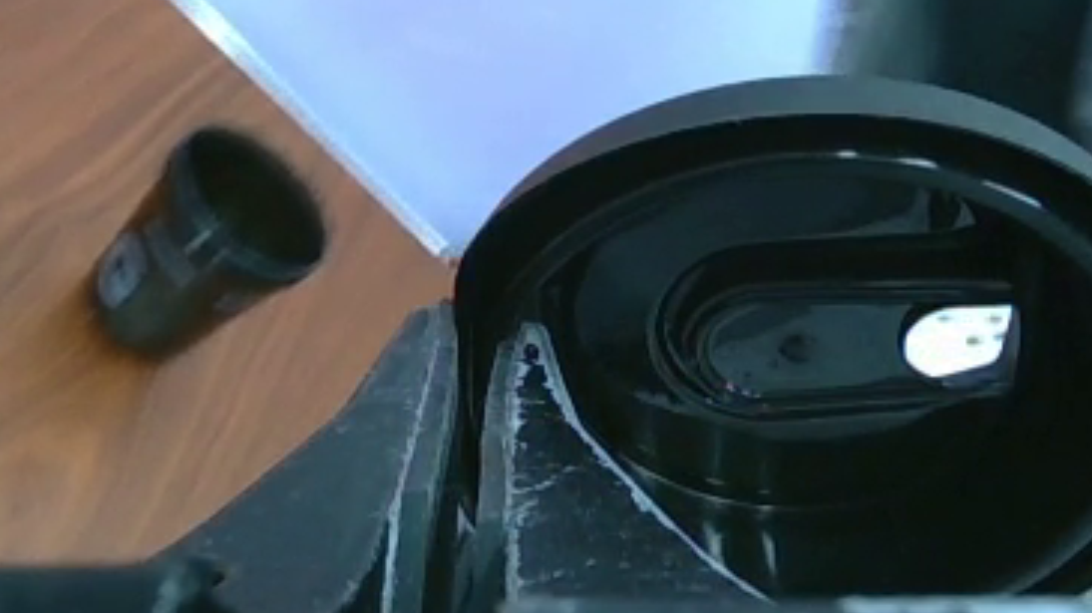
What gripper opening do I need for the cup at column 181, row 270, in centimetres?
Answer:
Approx. 7.0 centimetres
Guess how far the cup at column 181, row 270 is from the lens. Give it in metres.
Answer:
Approx. 0.533 metres
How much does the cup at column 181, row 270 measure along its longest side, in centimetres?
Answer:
Approx. 11.5 centimetres
